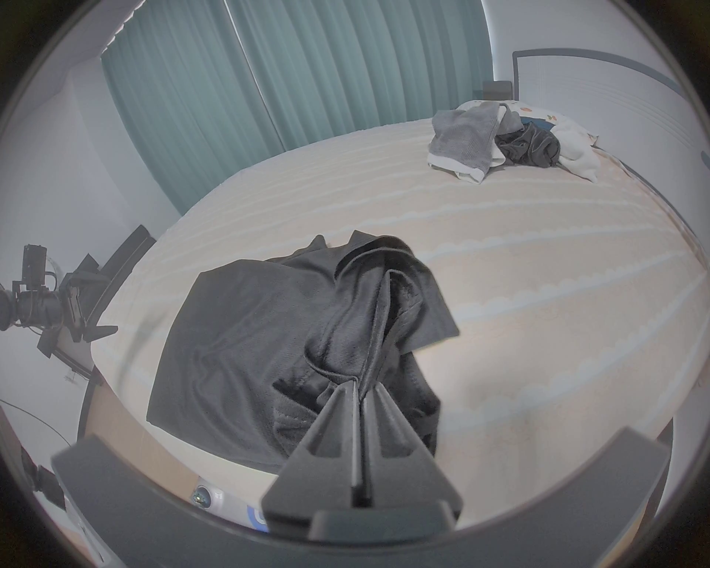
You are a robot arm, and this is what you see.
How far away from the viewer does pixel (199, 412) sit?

101 mm

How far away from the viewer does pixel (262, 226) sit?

343 mm

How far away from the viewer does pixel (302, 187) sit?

428 mm

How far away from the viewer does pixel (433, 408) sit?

97 mm

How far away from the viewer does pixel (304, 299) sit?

162 mm

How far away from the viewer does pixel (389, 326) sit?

114 mm

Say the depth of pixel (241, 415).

99 mm

